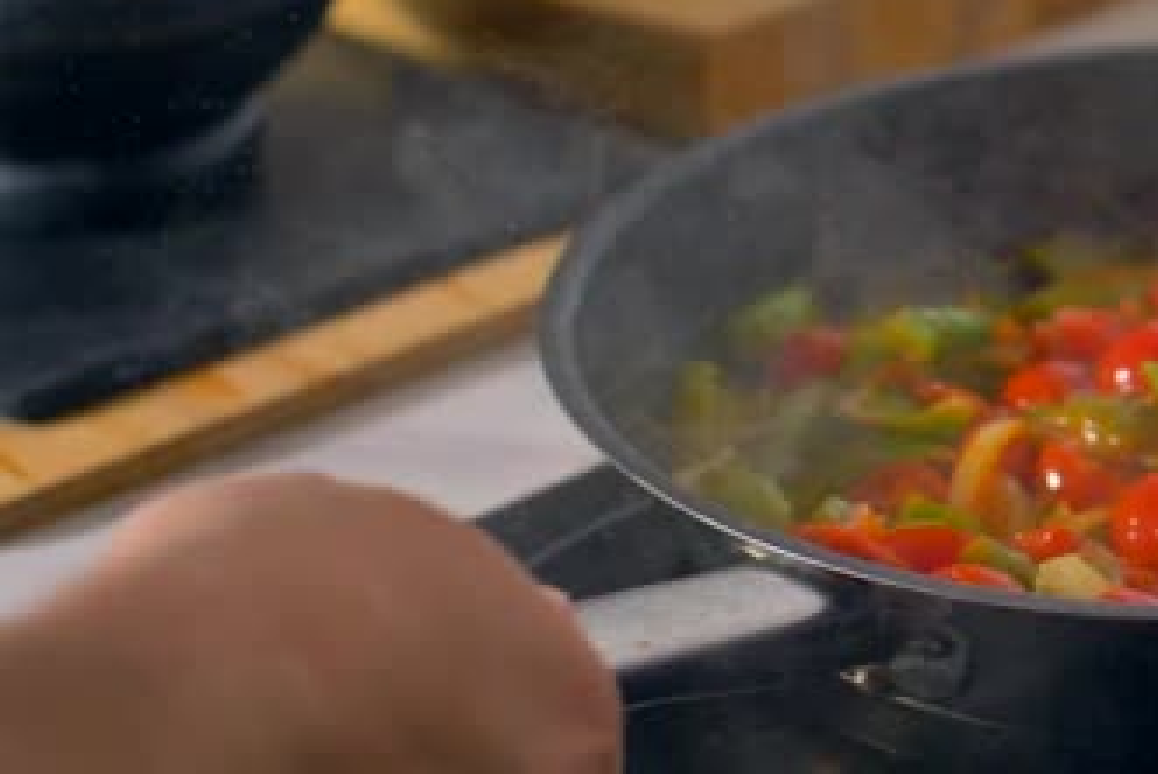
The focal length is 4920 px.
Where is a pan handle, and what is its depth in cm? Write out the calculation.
Pixel: (718, 632)
Endpoints: (592, 642), (869, 628)
Span in pixels = √((869 - 592)² + (642 - 628)²) = 277 px
True span ≈ 4.8 cm
Depth = focal length · true span / span in pixels = 4920 · 4.8 / 277 = 85.3 cm
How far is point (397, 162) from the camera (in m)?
1.133
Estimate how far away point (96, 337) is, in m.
1.039
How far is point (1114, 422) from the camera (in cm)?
96.4
